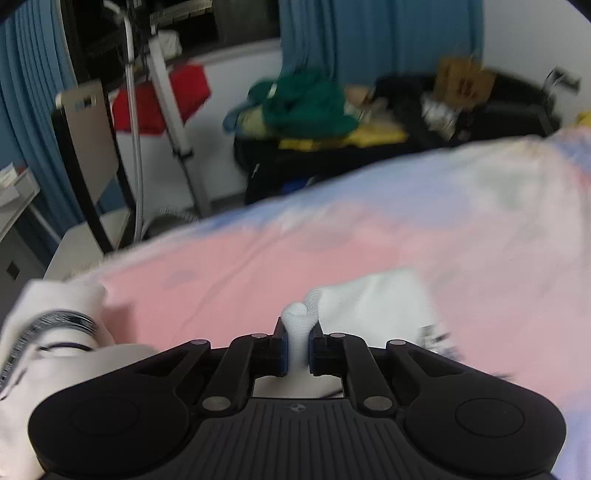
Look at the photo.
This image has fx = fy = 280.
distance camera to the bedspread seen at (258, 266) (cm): 31.2
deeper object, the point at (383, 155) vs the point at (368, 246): point at (383, 155)
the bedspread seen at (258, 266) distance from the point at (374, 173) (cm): 21.9
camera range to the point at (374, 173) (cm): 38.5
